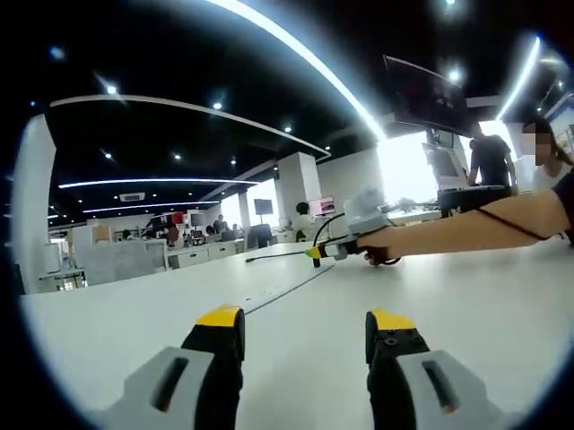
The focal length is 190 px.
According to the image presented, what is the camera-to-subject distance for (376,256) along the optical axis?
340mm

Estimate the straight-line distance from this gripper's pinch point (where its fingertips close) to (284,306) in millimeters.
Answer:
150

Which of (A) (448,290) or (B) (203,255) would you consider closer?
(A) (448,290)

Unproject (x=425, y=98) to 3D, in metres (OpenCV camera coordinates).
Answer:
(0.594, -0.582, 0.620)

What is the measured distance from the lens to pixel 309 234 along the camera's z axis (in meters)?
3.247

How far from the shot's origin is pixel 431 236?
24.2cm

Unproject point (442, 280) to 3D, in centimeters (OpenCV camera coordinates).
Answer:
(21.3, 9.1, 21.7)

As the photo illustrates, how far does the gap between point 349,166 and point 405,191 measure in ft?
6.105

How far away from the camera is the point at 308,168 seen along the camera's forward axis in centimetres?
463.7

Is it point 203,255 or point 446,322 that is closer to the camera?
point 446,322

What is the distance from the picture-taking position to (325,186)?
232.33 inches

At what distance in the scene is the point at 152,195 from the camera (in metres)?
5.104

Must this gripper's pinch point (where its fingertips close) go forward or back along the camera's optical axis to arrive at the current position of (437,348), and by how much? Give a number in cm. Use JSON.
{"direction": "back", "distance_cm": 2.5}

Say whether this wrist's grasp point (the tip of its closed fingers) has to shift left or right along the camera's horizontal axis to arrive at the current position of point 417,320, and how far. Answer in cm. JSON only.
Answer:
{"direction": "right", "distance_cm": 12.4}

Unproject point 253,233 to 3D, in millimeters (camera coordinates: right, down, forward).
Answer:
(-623, 168, 2392)

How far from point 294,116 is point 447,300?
373.6 cm

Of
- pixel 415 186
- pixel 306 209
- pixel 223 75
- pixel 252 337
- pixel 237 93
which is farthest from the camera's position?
pixel 415 186

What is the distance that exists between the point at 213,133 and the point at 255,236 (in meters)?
2.442

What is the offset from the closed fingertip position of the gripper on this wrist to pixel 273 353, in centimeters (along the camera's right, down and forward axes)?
(-2.4, 7.5, 2.1)

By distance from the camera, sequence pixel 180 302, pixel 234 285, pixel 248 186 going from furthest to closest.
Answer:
1. pixel 248 186
2. pixel 234 285
3. pixel 180 302

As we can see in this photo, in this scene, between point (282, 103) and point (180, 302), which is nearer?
point (180, 302)

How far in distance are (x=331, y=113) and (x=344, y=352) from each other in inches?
151.43

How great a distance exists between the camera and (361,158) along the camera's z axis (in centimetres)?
504.9

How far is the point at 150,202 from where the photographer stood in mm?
5092

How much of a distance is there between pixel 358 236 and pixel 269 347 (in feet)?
0.801

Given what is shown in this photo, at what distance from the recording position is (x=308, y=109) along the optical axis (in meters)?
3.060

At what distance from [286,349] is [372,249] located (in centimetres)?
25.2
